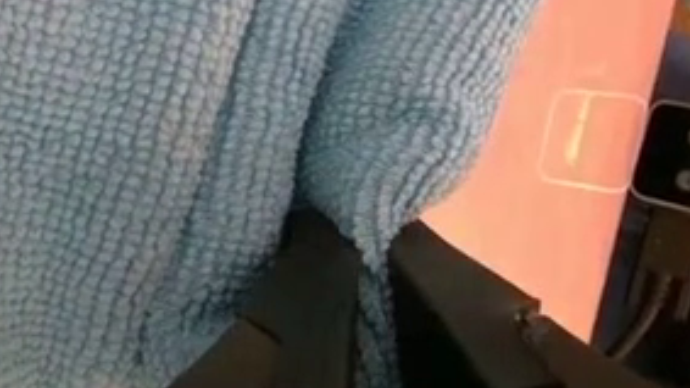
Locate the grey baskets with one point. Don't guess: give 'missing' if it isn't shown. missing
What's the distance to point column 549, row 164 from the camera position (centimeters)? about 25.4 centimeters
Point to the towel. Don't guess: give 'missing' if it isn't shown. column 340, row 198
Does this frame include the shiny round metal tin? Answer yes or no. no
